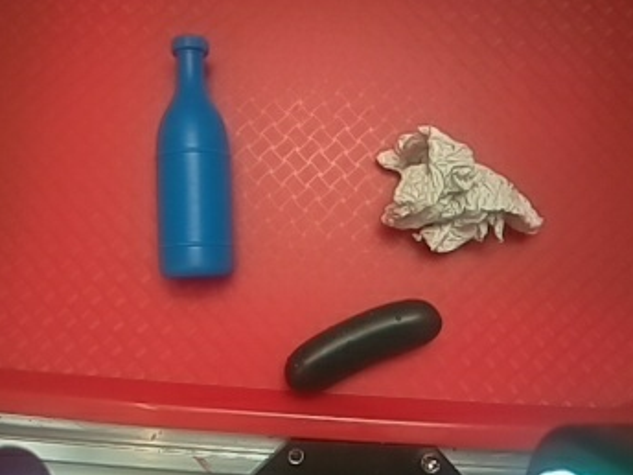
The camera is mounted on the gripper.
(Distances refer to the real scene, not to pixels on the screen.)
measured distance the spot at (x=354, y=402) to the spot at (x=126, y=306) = 4.5 inches
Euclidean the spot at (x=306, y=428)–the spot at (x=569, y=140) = 7.2 inches
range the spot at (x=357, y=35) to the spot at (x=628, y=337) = 7.6 inches
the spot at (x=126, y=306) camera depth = 10.9 inches
